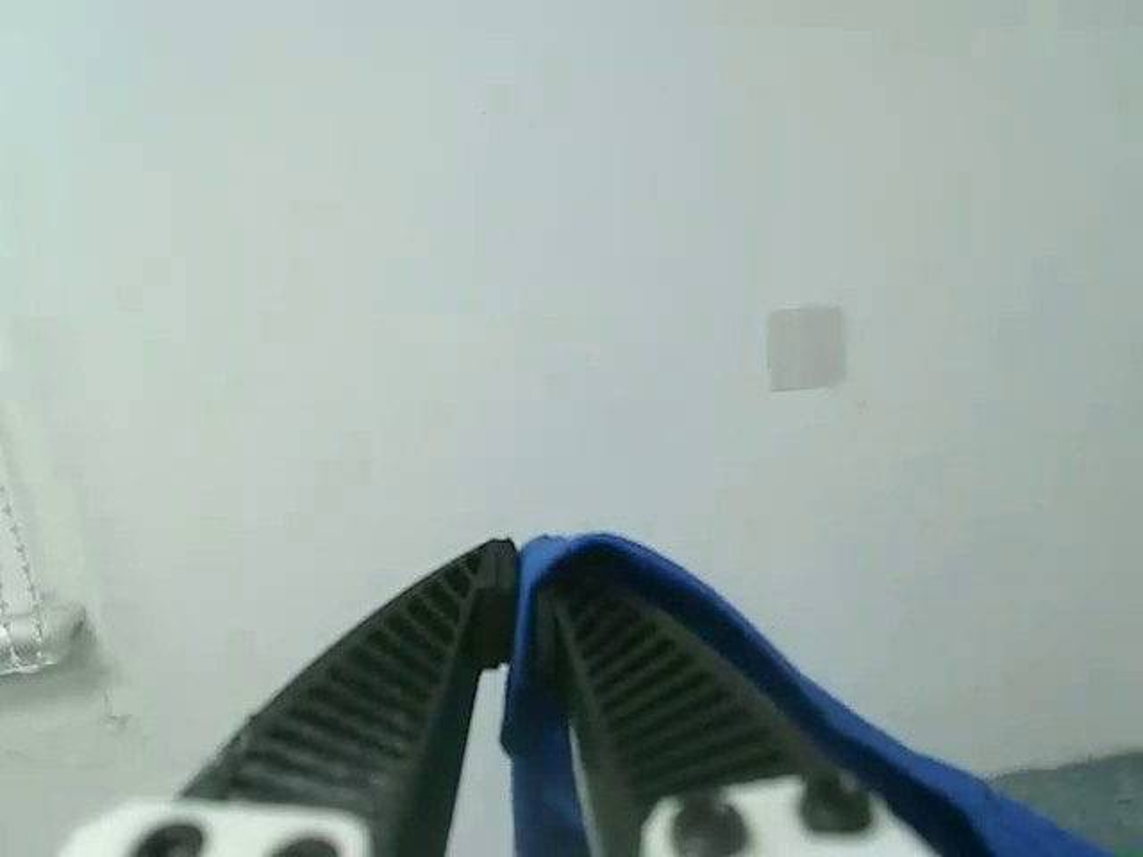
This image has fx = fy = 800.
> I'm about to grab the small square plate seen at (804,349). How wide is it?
59 millimeters
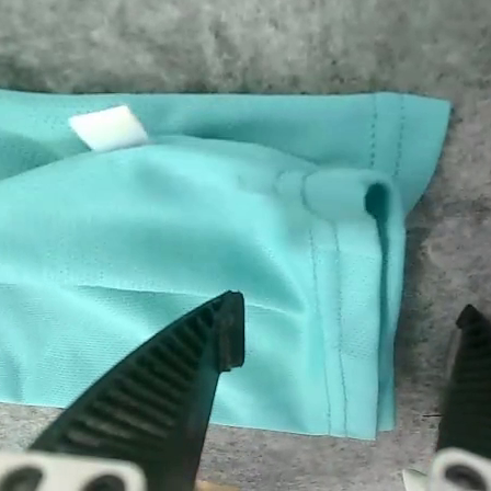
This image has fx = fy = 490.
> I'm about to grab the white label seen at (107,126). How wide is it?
11 millimeters
